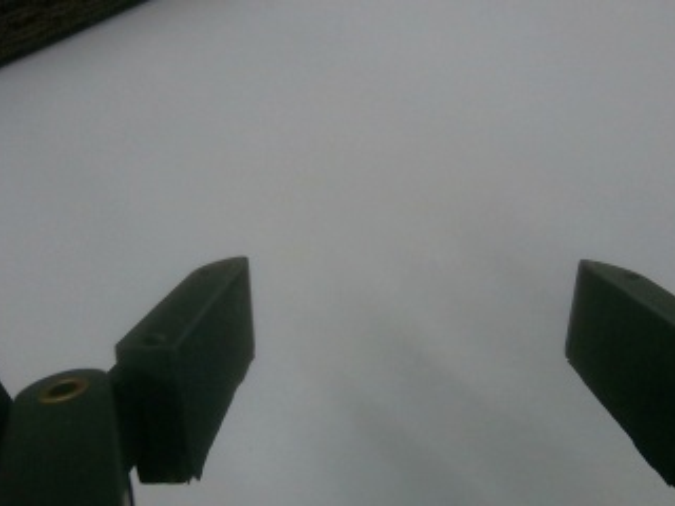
The photo places the white sheet at pixel (429, 159) at a depth of 0.25 m.
The 3D distance between the white sheet at pixel (429, 159) and the surface at (157, 28) comes to 0.24 m.
Seen from the camera, of the surface at (425, 123) and the surface at (1, 405) the further one is the surface at (425, 123).
When the surface at (157, 28) and the surface at (661, 45) are compared by distance to the camera, the closer is the surface at (661, 45).
Looking through the camera, the surface at (7, 119) is about 0.30 m away.
